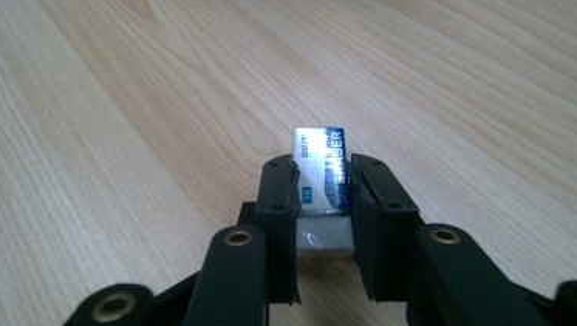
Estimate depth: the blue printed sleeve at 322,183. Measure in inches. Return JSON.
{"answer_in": 3}
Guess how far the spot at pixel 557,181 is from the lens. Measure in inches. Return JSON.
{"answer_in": 5}
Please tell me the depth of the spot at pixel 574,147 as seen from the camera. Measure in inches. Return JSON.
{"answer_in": 5}
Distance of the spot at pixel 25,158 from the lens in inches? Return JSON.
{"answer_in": 5}
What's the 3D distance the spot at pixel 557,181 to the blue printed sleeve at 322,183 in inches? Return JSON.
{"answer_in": 4}
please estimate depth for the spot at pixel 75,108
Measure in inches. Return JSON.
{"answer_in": 6}
